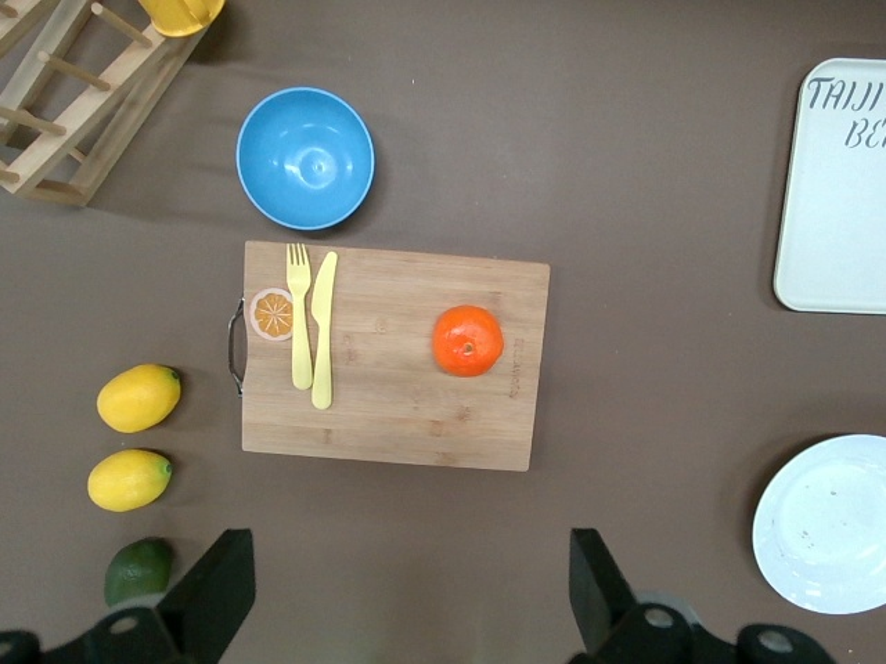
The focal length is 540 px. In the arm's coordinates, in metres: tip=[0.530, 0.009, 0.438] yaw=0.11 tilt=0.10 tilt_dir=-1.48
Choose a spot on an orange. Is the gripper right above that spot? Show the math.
Orange: pixel (465, 342)
Spot straight below the gripper: (438, 325)
Error right in the image ≈ 0.028 m
Error up in the image ≈ -0.015 m
Image right, in the arm's axes = (cos(yaw), sin(yaw)) = (cos(0.11), sin(0.11)) = (0.994, 0.110)
Image up, in the arm's axes = (-sin(yaw), cos(yaw)) = (-0.110, 0.994)
Move = error right × image right + error up × image up = 0.028 × (0.994, 0.110) + (-0.015) × (-0.110, 0.994) = (0.029, -0.012) m
Goal = tip + move = (0.530, 0.009) + (0.029, -0.012) = (0.559, -0.003) m
Length of the move = √(0.029² + (-0.012)²) = 0.031 m
Lined up (within 0.02 m)? 0.031 ≥ 0.02, so no
